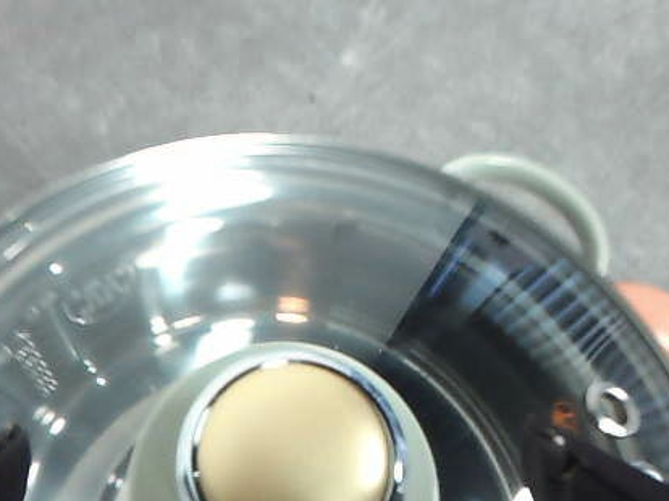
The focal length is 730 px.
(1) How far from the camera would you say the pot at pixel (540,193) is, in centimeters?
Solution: 27.1cm.
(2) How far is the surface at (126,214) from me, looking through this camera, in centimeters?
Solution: 23.0cm.
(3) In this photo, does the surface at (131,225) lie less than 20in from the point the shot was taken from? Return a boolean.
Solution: True
